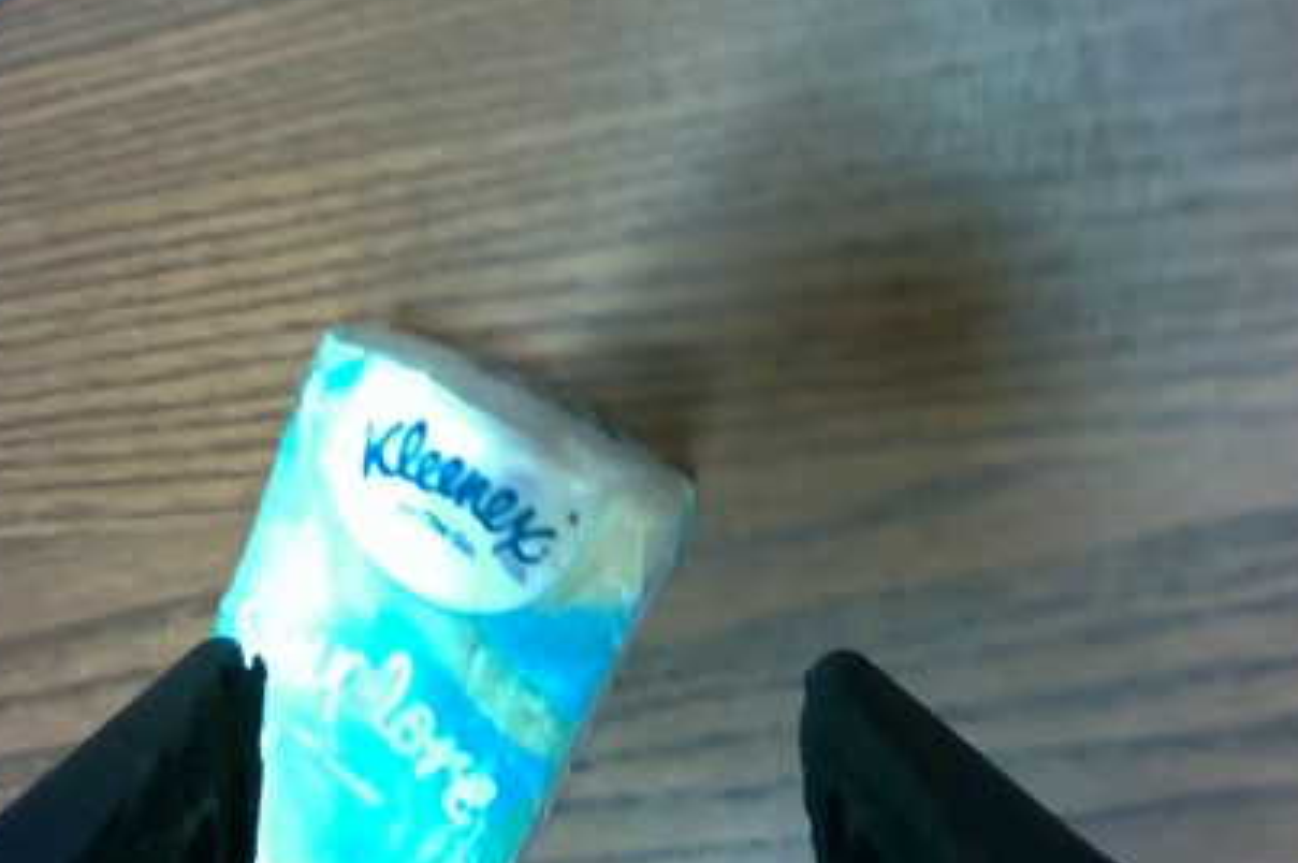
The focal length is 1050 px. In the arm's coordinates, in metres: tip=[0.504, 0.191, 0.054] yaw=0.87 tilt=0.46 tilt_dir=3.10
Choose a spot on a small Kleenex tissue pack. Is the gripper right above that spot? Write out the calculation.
Small Kleenex tissue pack: at (465, 542)
Spot straight below the gripper: (648, 574)
Gap right in the picture ≈ -0.021 m
Gap up in the picture ≈ 0.005 m
Picture right, in the arm's axes = (cos(yaw), sin(yaw)) = (cos(0.87), sin(0.87)) = (0.645, 0.764)
Picture up, in the arm's axes = (-sin(yaw), cos(yaw)) = (-0.764, 0.645)
Move = gap right × picture right + gap up × picture up = -0.021 × (0.645, 0.764) + 0.005 × (-0.764, 0.645) = (-0.017, -0.013) m
New position = tip + move = (0.504, 0.191) + (-0.017, -0.013) = (0.487, 0.178) m
Length of the move = √((-0.017)² + (-0.013)²) = 0.021 m
Lined up (within 0.02 m)? 0.021 ≥ 0.02, so no
